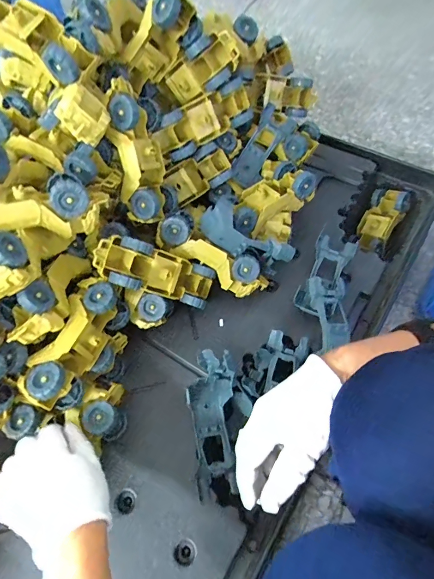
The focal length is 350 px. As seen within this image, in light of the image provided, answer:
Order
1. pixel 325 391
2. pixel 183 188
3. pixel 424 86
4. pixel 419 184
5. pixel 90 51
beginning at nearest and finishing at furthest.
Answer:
pixel 325 391, pixel 90 51, pixel 183 188, pixel 419 184, pixel 424 86

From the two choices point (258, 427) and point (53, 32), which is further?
point (53, 32)

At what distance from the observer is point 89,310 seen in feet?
1.426

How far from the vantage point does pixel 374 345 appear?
1.024 ft

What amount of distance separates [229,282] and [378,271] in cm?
24.0

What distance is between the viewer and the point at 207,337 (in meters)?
0.523

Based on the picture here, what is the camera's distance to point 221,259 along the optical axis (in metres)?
0.495

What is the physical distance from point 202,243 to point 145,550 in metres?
0.375

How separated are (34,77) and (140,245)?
0.254 meters

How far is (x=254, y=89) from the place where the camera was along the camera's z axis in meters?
0.576

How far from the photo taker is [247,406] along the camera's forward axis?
468 mm

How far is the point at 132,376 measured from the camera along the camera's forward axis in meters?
0.500

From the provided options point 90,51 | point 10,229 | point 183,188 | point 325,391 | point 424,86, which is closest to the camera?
point 325,391

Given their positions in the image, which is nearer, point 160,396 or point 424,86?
point 160,396

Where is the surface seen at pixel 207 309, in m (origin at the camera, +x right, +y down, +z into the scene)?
(-0.015, 0.030, 0.531)

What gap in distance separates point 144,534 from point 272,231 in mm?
427

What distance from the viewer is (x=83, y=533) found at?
0.999ft

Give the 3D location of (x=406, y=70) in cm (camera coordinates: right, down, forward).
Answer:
(42.6, -49.4, 79.9)

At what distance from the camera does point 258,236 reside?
1.800ft

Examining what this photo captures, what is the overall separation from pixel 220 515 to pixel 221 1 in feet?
4.449

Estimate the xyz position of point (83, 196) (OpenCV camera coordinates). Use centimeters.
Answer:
(-14.7, -10.3, 39.0)

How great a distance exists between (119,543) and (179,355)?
230 millimetres

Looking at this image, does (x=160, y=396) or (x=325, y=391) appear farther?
(x=160, y=396)
